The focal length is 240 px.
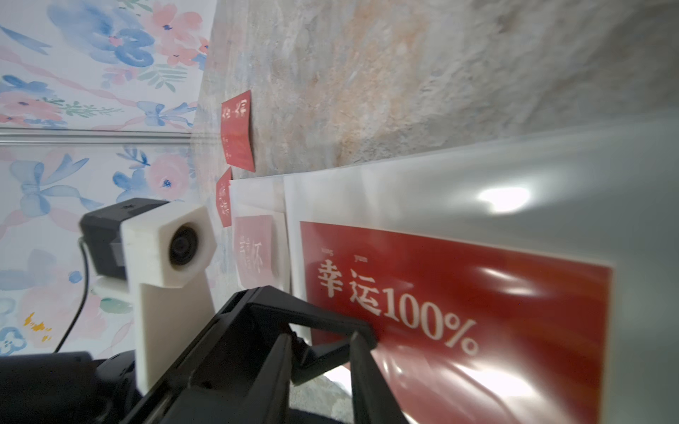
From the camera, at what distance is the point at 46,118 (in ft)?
1.98

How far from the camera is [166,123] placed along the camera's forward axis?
0.73 m

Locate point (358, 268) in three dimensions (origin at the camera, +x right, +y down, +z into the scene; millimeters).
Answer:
(20, 31, 141)

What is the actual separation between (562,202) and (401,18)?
0.11m

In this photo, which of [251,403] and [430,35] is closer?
[251,403]

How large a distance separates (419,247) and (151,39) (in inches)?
22.90

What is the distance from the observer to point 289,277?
210 mm

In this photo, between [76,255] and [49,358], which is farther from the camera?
[76,255]

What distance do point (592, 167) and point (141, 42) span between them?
625 mm

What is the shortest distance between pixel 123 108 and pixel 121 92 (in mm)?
80

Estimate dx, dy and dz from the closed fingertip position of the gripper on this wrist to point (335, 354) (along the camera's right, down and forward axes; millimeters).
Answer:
(6, 33, 55)

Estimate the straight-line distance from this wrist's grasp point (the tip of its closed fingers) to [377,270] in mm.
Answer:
50

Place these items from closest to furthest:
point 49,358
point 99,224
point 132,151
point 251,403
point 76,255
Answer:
1. point 251,403
2. point 99,224
3. point 49,358
4. point 76,255
5. point 132,151

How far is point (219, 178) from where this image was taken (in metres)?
0.49

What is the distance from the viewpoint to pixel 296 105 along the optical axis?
8.33 inches

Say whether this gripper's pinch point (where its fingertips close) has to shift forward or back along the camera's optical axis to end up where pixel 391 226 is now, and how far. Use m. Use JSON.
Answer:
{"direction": "forward", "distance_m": 0.025}

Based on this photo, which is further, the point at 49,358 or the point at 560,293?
the point at 49,358

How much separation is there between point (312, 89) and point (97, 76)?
592mm

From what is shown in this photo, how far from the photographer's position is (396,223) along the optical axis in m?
0.12

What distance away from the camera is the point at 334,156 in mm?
177

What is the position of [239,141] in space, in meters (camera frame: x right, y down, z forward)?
(-0.123, -0.095, 0.342)

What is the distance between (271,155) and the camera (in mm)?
268

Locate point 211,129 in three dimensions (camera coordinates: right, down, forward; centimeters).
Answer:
(-23.6, -16.1, 49.7)

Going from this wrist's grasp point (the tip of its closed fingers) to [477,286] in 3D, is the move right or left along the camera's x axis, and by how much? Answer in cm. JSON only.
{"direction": "right", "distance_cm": 5.9}

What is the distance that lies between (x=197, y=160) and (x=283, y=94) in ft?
1.98

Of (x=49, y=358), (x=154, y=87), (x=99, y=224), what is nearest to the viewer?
(x=99, y=224)

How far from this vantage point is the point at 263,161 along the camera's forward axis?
0.941 ft
